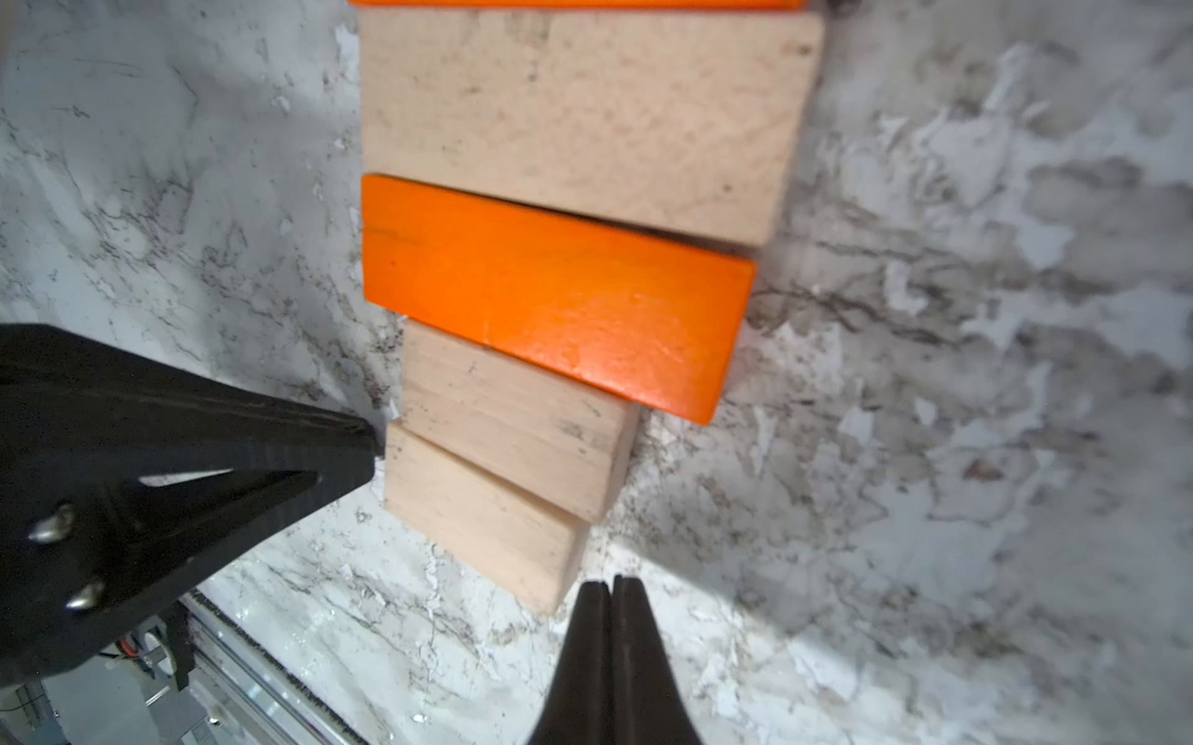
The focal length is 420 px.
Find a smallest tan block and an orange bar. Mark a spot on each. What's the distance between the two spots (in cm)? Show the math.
Smallest tan block: at (519, 539), depth: about 10.0 cm
Orange bar: at (615, 306), depth: about 7.8 cm
Gap across the image: about 5.3 cm
Depth gap = 10.0 - 7.8 = 2.2 cm
Total distance = sqrt(gap across the image^2 + depth gap^2) = sqrt(5.3^2 + 2.2^2) = 5.7 cm
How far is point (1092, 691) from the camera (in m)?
0.075
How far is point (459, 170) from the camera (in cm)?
8.4
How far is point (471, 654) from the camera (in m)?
0.148
